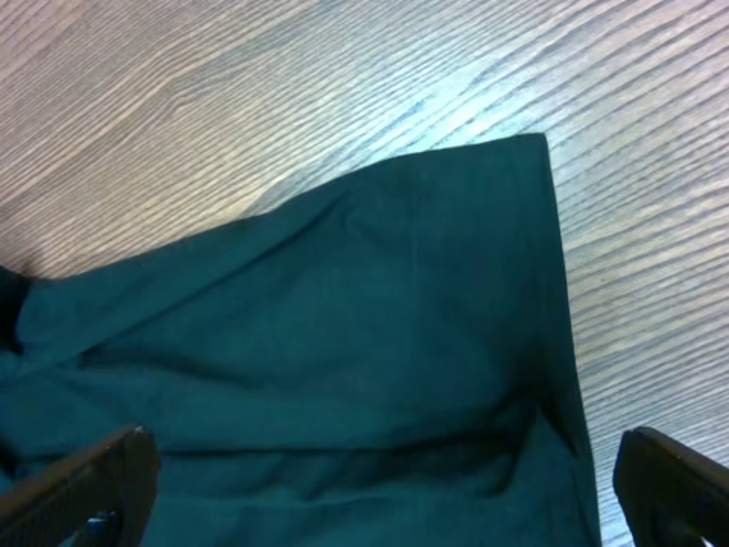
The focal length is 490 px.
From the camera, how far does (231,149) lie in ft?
1.123

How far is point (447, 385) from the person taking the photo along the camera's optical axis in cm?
31.0

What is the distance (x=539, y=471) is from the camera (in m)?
0.298

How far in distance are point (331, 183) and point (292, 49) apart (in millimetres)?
94

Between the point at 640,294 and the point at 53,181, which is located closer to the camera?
the point at 640,294

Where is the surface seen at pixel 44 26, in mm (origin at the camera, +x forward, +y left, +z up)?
(376, 239, 185)

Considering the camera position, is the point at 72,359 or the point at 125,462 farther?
the point at 72,359

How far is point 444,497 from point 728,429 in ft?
0.563

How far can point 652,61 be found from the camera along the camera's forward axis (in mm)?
273

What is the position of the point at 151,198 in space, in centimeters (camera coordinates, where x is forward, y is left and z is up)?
(36.0, 15.3, 5.4)

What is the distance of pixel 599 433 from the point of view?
0.954 ft

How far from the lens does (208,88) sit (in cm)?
34.4

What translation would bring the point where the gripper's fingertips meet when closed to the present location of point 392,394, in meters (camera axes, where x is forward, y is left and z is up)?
(0.224, -0.015, -0.044)

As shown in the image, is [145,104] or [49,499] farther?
[145,104]

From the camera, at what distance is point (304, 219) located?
329 mm

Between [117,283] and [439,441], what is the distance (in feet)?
0.832

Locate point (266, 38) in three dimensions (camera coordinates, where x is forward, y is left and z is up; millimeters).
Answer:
(332, 65, 158)

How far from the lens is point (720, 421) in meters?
0.273

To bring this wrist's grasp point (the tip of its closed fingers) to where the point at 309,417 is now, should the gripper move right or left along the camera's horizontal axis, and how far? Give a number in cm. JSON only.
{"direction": "left", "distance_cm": 4.1}

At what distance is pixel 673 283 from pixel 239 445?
0.299 m

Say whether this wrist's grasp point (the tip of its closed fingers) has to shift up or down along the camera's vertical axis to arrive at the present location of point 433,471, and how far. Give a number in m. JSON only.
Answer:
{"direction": "down", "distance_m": 0.091}

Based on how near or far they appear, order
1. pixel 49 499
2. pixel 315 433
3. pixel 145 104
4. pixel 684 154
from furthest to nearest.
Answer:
pixel 145 104 > pixel 315 433 > pixel 684 154 > pixel 49 499

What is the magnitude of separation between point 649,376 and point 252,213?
271 millimetres

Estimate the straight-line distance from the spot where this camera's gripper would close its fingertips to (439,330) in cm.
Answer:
21.9

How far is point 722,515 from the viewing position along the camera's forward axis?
0.065m

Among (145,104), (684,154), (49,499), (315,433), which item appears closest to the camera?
(49,499)

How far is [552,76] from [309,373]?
241 mm
